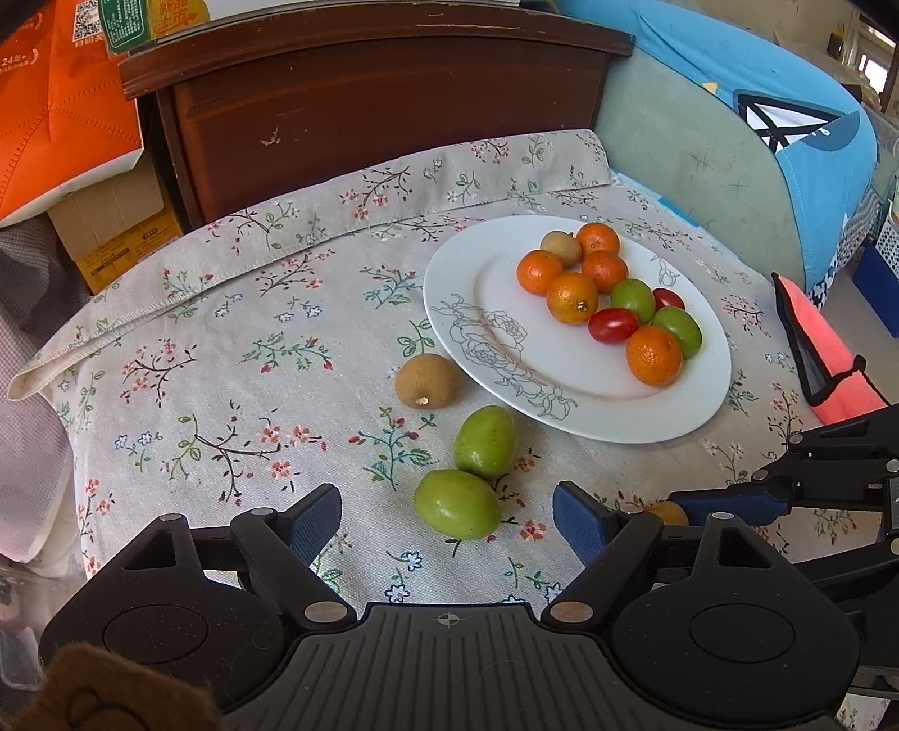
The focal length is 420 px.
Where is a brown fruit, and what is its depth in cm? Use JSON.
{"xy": [428, 379], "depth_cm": 19.6}
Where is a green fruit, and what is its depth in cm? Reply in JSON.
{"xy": [454, 501], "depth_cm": 16.1}
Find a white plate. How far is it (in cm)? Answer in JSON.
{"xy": [548, 369], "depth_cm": 22.5}
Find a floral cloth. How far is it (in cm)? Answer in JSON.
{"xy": [223, 382], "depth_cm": 21.0}
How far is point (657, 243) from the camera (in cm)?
34.1
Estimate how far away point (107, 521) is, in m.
0.15
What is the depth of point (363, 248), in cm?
29.1
